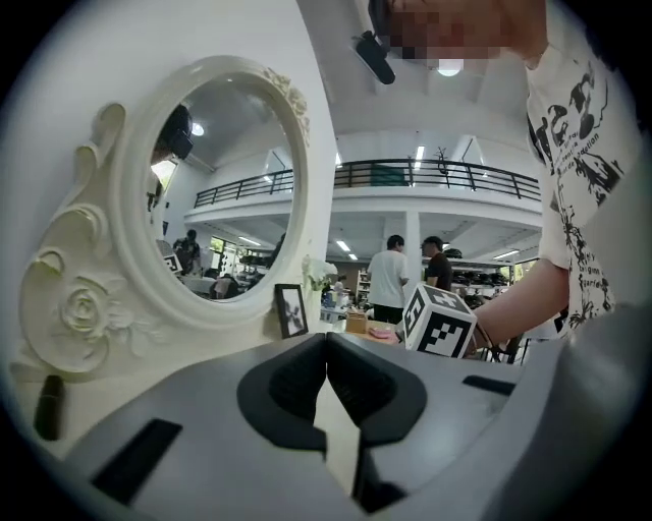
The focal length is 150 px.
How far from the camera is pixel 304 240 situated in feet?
1.91

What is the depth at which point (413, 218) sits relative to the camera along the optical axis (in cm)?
247.2

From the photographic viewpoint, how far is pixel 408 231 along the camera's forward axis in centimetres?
248.2

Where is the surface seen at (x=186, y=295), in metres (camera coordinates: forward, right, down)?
(0.188, -0.215, 0.056)

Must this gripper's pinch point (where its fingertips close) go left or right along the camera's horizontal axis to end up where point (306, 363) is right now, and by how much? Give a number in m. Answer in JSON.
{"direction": "left", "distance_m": 0.020}

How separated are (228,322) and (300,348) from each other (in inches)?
10.39

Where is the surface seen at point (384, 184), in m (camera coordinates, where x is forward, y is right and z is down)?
(2.790, 1.173, -1.504)

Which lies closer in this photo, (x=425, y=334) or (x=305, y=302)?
(x=425, y=334)

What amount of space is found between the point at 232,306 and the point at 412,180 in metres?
3.52

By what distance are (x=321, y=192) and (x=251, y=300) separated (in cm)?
62.6

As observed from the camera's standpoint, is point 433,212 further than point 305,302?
Yes

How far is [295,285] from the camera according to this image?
49.1 centimetres

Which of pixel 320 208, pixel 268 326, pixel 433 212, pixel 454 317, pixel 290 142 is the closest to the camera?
pixel 454 317

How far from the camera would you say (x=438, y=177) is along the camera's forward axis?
102.56 inches

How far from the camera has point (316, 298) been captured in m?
0.77

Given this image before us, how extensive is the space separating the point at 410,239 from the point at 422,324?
2739 millimetres

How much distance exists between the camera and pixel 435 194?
91.53 inches

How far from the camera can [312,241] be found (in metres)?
0.68

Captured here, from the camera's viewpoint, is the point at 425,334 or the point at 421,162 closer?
the point at 425,334

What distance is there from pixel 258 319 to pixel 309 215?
42.9 cm

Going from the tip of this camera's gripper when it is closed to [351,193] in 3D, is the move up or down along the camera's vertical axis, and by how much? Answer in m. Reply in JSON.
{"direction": "up", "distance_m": 1.274}

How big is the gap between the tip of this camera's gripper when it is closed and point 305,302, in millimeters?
548

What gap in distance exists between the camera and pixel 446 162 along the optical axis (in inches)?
99.03

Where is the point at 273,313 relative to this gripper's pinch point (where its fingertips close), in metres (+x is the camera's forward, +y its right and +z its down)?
(0.308, -0.159, 0.104)

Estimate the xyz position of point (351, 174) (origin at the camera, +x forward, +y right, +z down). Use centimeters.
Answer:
(296.5, 54.8, -179.3)

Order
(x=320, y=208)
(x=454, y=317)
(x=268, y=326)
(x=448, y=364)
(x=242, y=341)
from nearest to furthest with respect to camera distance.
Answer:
(x=448, y=364) → (x=454, y=317) → (x=242, y=341) → (x=268, y=326) → (x=320, y=208)

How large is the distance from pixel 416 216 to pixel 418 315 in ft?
9.47
